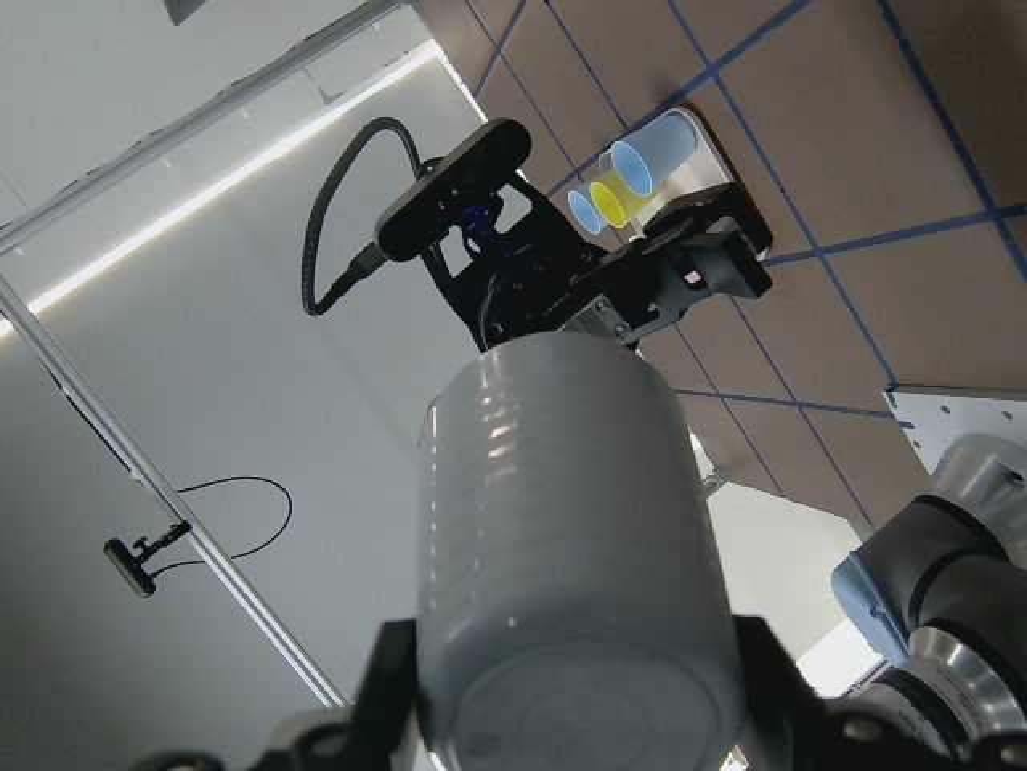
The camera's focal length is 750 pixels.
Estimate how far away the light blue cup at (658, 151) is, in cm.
89.7
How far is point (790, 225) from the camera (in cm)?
87.4
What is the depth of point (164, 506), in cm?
138.9
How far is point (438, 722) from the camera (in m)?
0.13
